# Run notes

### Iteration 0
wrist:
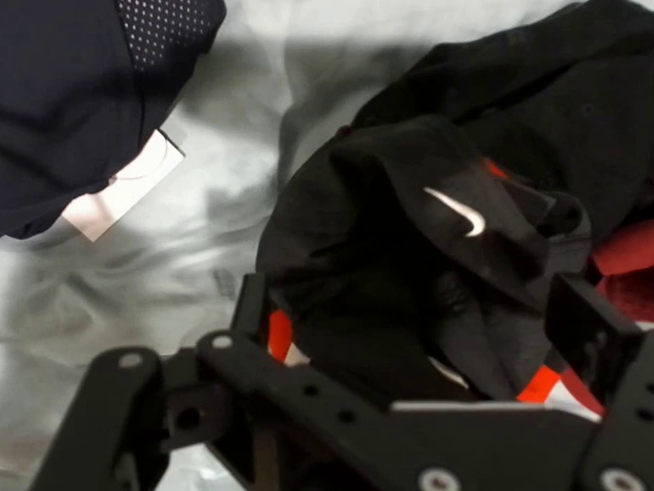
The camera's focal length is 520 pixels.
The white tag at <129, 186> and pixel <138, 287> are 7.4 cm apart.
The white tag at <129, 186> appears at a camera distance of 32.1 cm.
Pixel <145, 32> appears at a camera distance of 26.0 cm.
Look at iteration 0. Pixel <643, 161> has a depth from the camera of 29.6 cm.

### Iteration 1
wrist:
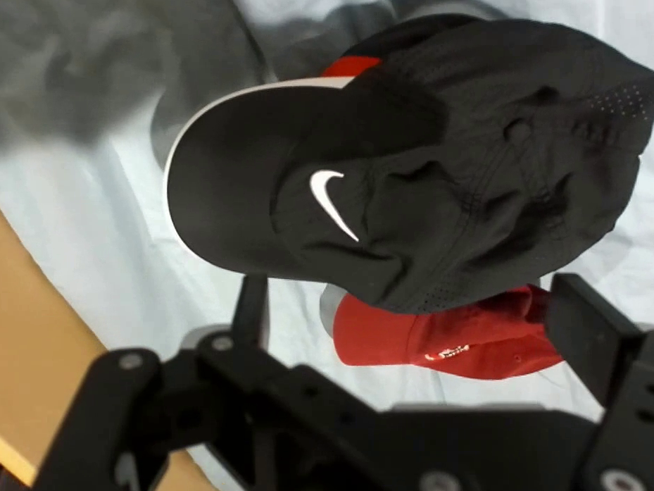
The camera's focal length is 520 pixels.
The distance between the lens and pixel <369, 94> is 29.2 cm.
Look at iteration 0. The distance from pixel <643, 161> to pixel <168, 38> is 26.9 cm.
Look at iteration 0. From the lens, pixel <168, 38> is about 26.5 cm away.
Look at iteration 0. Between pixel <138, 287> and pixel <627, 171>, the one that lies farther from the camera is pixel <138, 287>.
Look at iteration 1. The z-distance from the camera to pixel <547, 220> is 30.8 cm.
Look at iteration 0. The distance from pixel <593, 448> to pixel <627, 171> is 26.1 cm.
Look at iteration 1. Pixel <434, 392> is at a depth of 63.7 cm.
